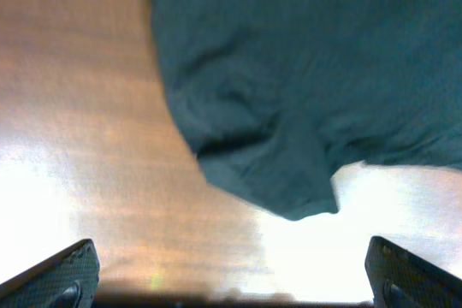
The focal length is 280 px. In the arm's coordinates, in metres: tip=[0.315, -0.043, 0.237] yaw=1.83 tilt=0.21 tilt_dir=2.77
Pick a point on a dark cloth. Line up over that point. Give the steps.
Dark cloth: pixel (316, 85)
Going straight down, the gripper lands at: (208, 124)
Gap right in the picture ≈ 0.128 m
Gap up in the picture ≈ 0.046 m
Picture right, in the arm's axes = (cos(yaw), sin(yaw)) = (cos(1.83), sin(1.83)) = (-0.256, 0.967)
Picture up, in the arm's axes = (-sin(yaw), cos(yaw)) = (-0.967, -0.256)
Move = gap right × picture right + gap up × picture up = 0.128 × (-0.256, 0.967) + 0.046 × (-0.967, -0.256) = (-0.077, 0.112) m
Goal = tip + move = (0.315, -0.043) + (-0.077, 0.112) = (0.238, 0.069) m
Distance to move = √((-0.077)² + 0.112²) = 0.136 m
Already lined up (within 0.02 m)? 0.136 ≥ 0.02, so no
